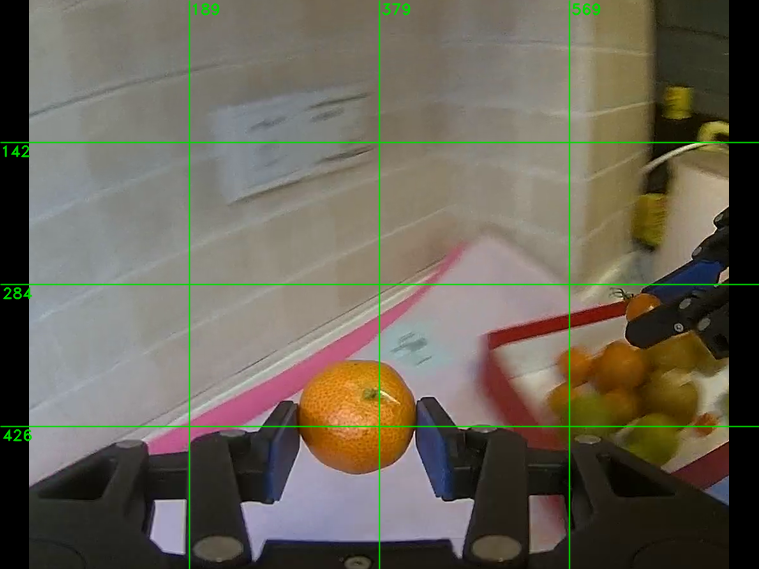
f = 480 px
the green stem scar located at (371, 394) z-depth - 0.14 m
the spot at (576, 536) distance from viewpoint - 0.06 m
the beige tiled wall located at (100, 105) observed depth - 0.30 m
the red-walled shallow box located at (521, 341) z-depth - 0.47 m
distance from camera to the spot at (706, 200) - 0.47 m
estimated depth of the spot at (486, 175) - 0.60 m
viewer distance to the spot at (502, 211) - 0.60 m
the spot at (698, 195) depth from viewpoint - 0.48 m
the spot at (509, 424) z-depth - 0.42 m
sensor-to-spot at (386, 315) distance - 0.58 m
